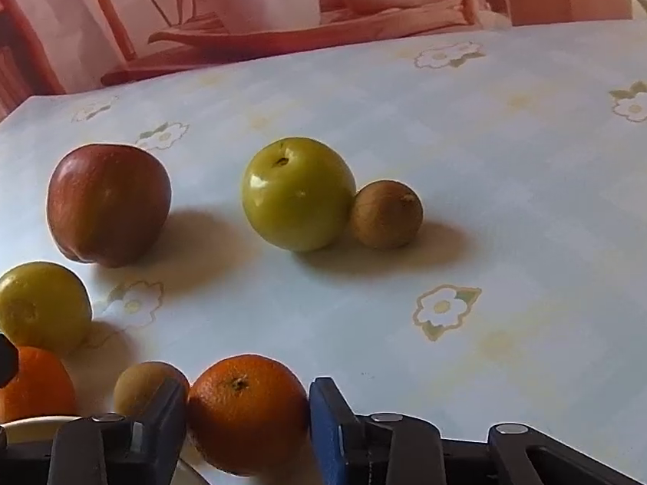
Quick check: the red apple seen at (110,194) wider than 4 inches?
1: Yes 2: No
2
Before I do anything, I need to know how wide the green fruit seen at (297,190) is.
1: 0.8 inches 2: 1.8 inches
2
Which is nearer to us in this shot, the green fruit seen at (297,190) or the red apple seen at (110,194)?
1: the green fruit 2: the red apple
1
